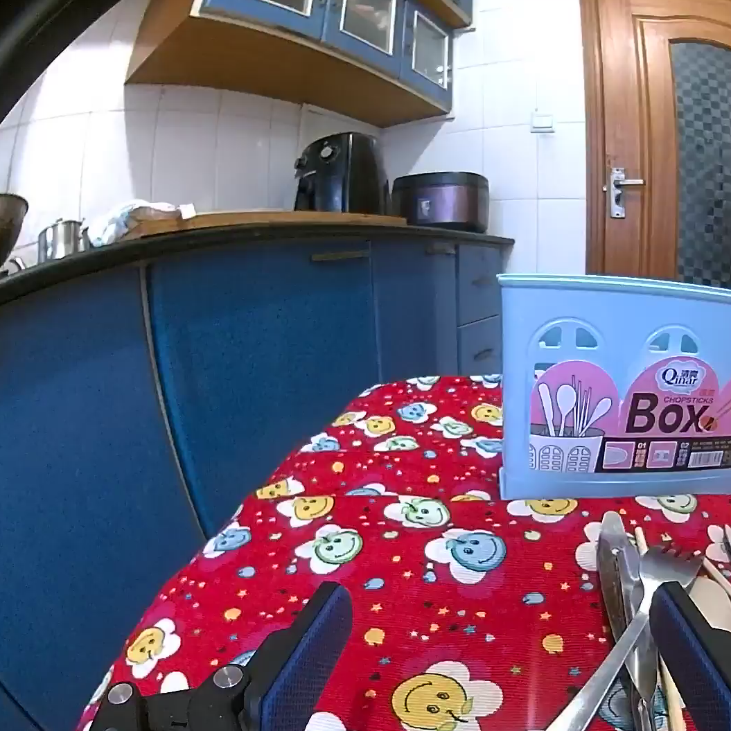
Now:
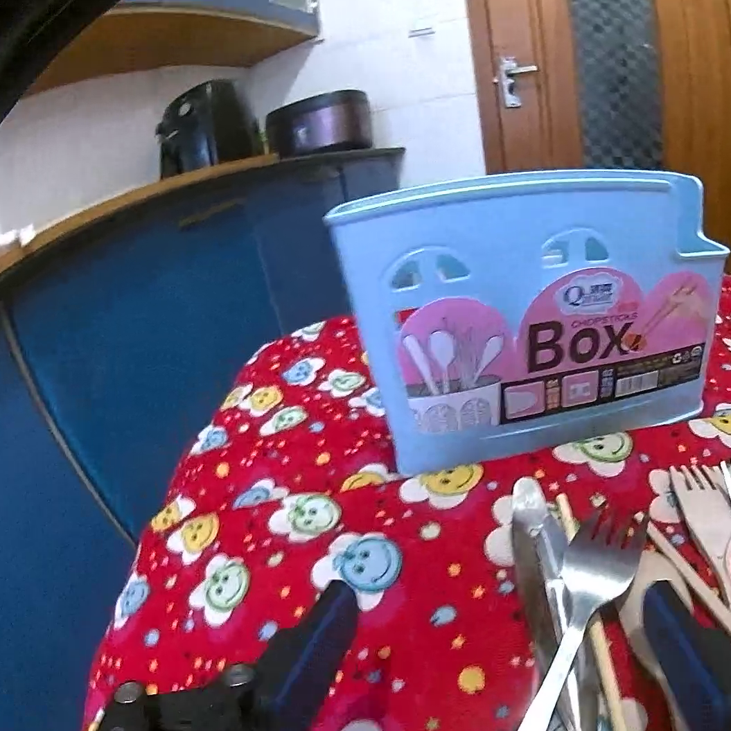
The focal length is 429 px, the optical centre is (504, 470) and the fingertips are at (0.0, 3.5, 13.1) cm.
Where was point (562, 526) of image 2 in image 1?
[638, 549]
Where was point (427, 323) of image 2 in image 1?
[559, 376]
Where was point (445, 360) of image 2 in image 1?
[566, 409]
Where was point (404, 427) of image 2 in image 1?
[520, 460]
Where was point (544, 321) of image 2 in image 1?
[645, 392]
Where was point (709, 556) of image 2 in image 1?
out of view
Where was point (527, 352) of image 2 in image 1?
[628, 415]
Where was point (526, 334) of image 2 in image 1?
[630, 400]
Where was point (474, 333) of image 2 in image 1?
[592, 392]
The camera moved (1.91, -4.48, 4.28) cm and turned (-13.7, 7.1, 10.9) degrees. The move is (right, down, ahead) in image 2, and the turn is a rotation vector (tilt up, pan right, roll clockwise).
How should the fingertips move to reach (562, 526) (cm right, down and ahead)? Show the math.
Same point in image 1: (638, 549)
Lens distortion: small
With the camera's turn undone = (638, 549) rotated by (13.7, -7.1, -10.9) degrees = (583, 424)
Parallax in y = 424 - 526 = -102 px
Pixels from centre = 424 - 470 = -46 px
Depth = (focal length * move down - pixels from centre * move ahead) / parallax = (429 * (-4.48) - (-46) * 4.28) / (-102) = (-1921.92 - (-196.88)) / (-102) = -1725.04 / (-102) = 16.9 cm
Right of the camera = (x - centre x) * depth / focal length = (562 - 504) * 16.9 / 429 = 2.3 cm
Down from the camera = (y - centre y) * depth / focal length = (526 - 470) * 16.9 / 429 = 2.2 cm
Offset = (right, down, depth) - fingertips = (2.3, 2.2, 16.9) - (0.0, 3.5, 13.1) = (2.3, -1.3, 3.8) cm
Between the fingers? no
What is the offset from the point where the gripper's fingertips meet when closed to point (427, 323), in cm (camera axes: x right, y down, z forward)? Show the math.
Same point in image 1: (559, 376)
Lens distortion: too large to triangulate
Depth by eye: about 16.7 cm
Right of the camera: about -3.2 cm
Down from the camera: about -6.1 cm
Offset = (right, down, depth) - fingertips = (-3.2, -6.1, 16.7) - (0.0, 3.5, 13.1) = (-3.2, -9.6, 3.6) cm
Between the fingers? no
